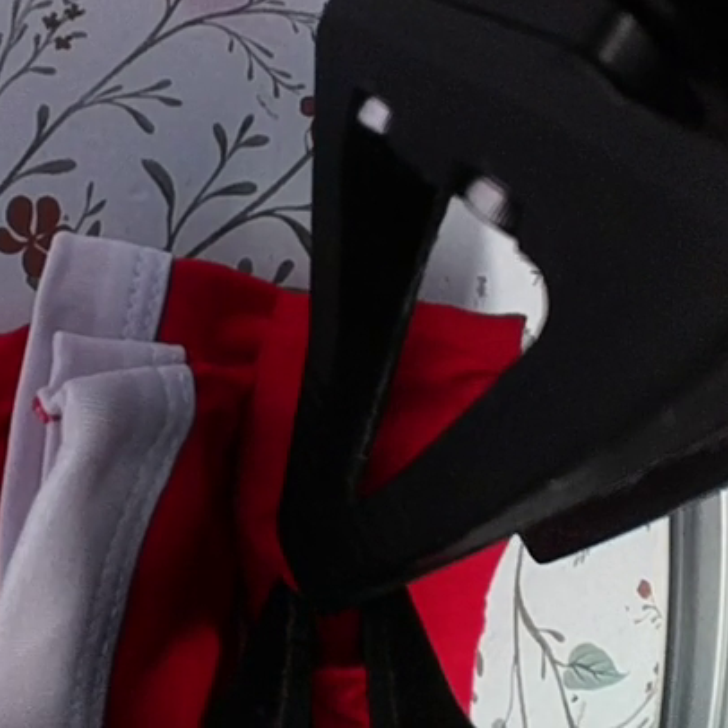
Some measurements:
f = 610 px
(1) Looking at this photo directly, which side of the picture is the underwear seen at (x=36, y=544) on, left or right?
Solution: left
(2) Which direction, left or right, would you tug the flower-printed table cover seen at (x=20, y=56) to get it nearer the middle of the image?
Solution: right
